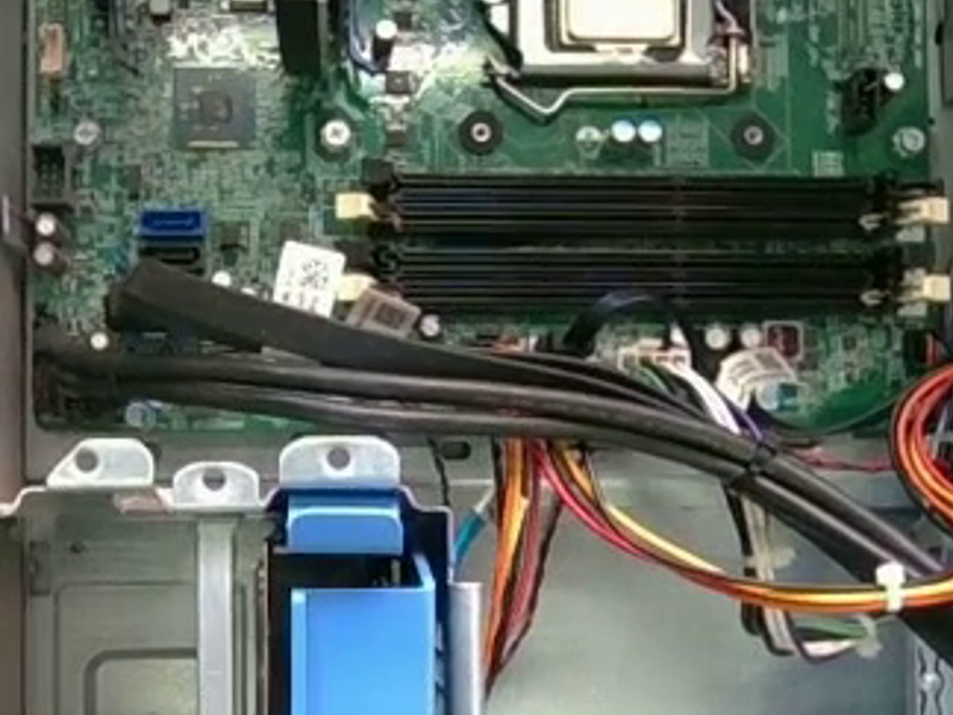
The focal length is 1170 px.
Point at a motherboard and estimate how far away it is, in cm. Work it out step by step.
Location: (425, 51)
Edges: (30, 92), (927, 92)
Size in the image = 927 − 30 = 897 px
Physical size ≈ 24.5 cm
Depth = focal length × physical size / size in the image = 1170 × 24.5 / 897 = 32.0 cm
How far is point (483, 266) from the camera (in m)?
0.303
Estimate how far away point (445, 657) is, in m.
0.177
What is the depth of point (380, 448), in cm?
16.9
